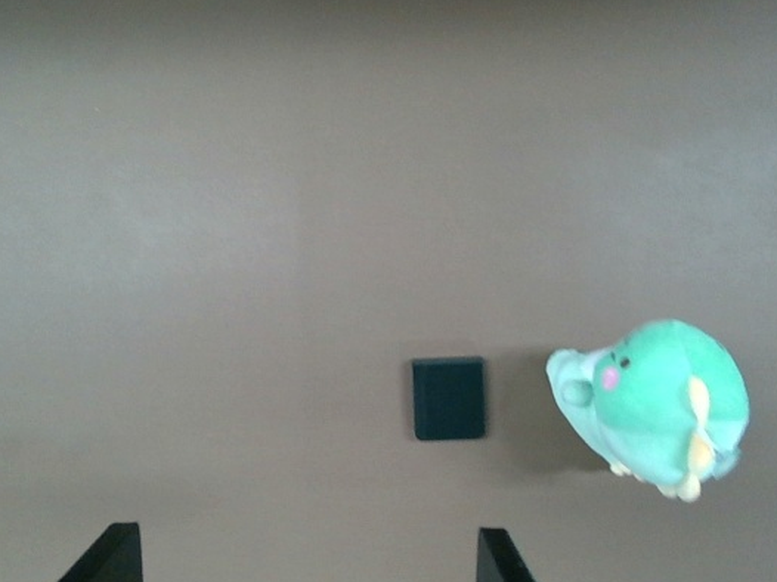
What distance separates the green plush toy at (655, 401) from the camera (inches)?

It's 16.0 in away.

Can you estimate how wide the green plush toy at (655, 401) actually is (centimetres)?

About 14.2 cm.

